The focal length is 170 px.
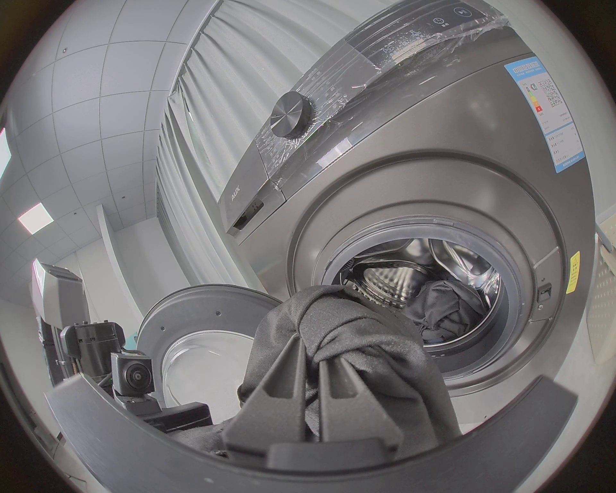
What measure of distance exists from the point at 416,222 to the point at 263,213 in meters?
0.231

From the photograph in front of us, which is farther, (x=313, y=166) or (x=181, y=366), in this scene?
(x=181, y=366)

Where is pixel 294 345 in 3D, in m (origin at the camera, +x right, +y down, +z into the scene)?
(-0.007, 0.049, 0.074)

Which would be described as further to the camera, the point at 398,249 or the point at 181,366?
the point at 398,249

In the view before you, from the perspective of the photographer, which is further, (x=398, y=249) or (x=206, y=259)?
(x=206, y=259)

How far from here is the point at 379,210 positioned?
187mm

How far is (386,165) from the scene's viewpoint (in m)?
0.156

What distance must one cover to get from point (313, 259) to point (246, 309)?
0.156m

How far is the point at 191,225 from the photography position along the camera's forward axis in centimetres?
161.5

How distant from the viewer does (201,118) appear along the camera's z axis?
3.523 feet

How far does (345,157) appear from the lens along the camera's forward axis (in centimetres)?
17.0

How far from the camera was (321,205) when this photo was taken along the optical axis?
224mm

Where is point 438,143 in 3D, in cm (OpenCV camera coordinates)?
(12.0, -9.5, 11.6)

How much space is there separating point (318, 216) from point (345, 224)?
1.61 inches

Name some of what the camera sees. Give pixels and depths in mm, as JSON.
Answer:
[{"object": "garment", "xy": [365, 334], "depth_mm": 69}]

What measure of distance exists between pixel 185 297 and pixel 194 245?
6.420ft

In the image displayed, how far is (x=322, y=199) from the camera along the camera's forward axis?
21.6cm

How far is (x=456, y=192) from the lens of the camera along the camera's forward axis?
128 millimetres
